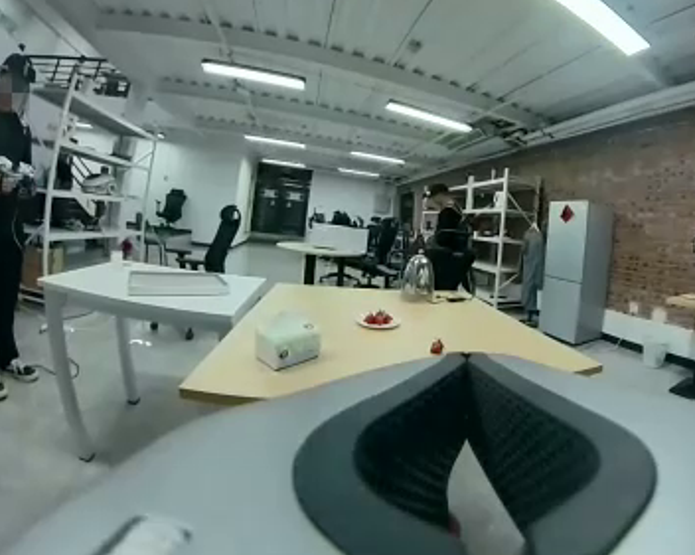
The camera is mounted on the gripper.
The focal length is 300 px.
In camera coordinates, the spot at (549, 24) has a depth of 143 cm.
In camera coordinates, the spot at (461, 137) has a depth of 426 cm.
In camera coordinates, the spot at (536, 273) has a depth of 291 cm.
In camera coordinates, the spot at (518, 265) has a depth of 379 cm.
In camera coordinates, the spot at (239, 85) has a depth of 353 cm.
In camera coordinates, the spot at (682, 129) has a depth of 135 cm.
